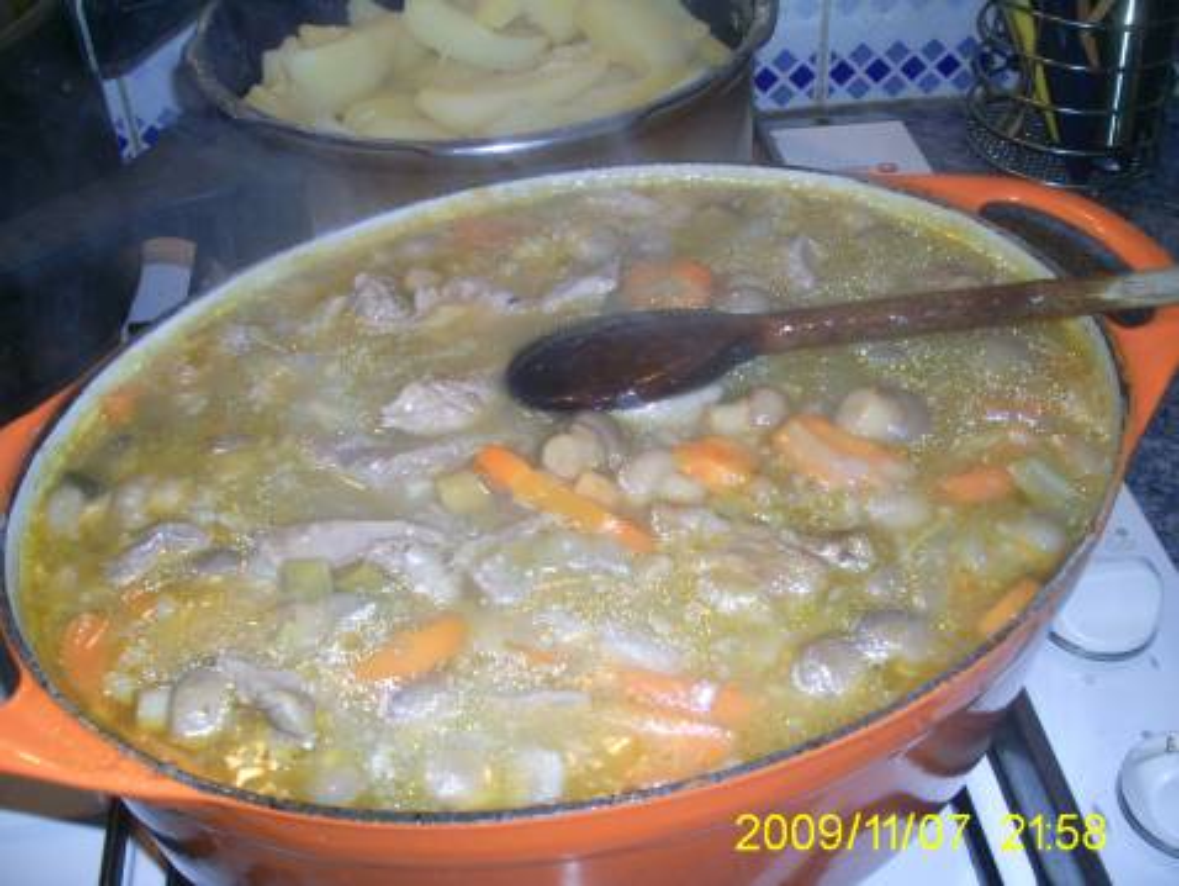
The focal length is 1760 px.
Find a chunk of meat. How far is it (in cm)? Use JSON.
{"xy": [334, 541], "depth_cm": 50.4}
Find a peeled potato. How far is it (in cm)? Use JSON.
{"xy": [509, 92], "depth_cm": 70.8}
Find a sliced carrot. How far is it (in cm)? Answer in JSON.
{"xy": [556, 499], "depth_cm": 51.1}
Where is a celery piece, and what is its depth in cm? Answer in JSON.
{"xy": [1044, 484], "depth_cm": 50.9}
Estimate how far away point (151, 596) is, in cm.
50.1
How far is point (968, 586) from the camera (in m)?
0.49
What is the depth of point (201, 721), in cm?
46.6
